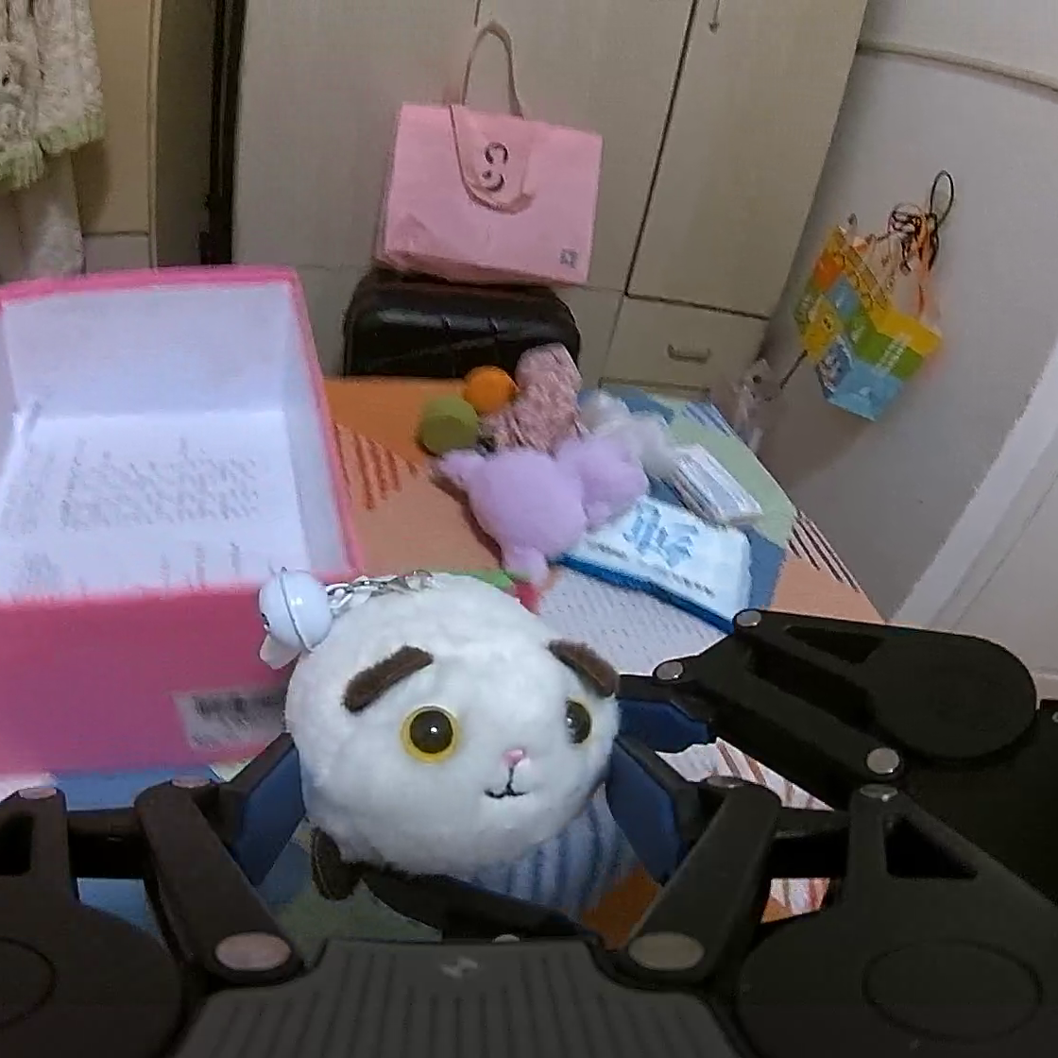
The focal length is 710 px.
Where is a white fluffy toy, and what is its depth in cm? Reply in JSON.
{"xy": [454, 735], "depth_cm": 13.1}
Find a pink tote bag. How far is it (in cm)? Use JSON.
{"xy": [486, 197], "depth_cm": 91.7}
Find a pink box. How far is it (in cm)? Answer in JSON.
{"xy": [71, 526], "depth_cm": 36.1}
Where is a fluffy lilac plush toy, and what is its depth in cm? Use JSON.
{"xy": [533, 501], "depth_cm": 38.4}
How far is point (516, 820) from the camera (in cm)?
12.9
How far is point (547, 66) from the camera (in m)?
0.87
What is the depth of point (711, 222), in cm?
109.4
